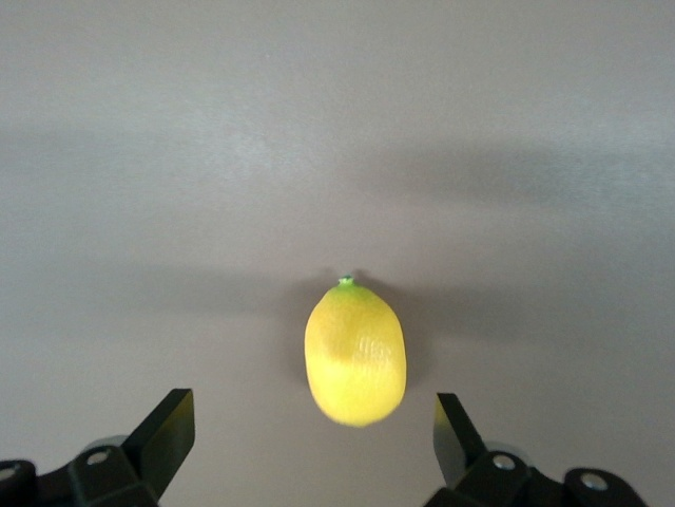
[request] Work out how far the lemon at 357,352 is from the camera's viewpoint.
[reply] about 0.230 meters
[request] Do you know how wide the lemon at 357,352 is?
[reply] about 0.059 meters
